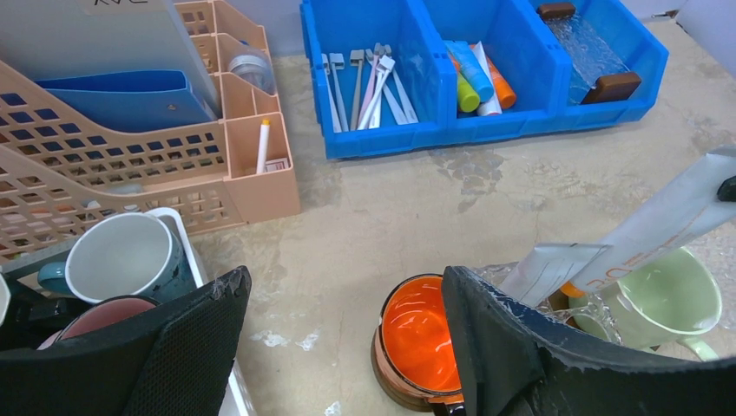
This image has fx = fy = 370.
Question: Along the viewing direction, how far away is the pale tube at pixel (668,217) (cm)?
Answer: 20.2

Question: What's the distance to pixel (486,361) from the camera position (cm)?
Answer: 10.9

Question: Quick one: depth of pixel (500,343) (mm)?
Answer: 97

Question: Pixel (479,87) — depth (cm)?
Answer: 50.4

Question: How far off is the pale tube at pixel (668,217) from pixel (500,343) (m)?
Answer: 0.169

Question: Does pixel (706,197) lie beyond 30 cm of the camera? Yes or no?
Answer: No.

